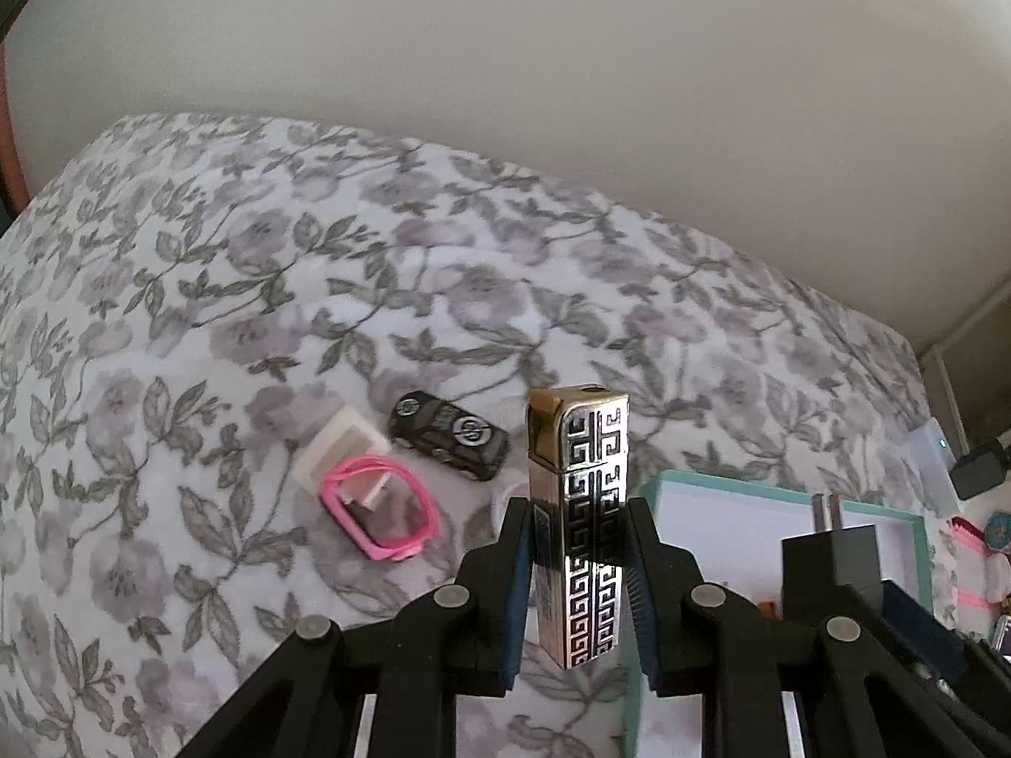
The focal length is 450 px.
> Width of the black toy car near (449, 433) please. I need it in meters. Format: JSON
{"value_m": 0.035}
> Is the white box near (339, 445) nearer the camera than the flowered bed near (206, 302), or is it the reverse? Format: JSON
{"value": "white box"}
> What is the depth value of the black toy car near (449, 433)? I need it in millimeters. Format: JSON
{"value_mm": 243}
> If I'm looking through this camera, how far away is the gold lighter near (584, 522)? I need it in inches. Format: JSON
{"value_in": 4.2}
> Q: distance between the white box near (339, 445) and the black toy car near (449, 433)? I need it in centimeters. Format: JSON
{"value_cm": 6.1}
